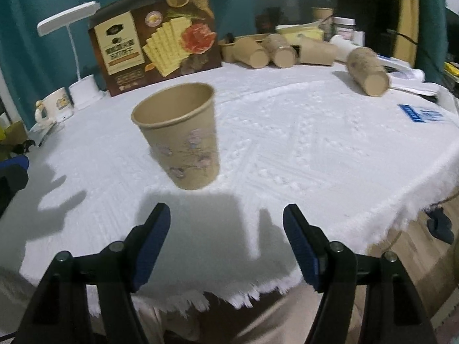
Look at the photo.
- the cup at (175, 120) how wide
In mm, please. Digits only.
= 58
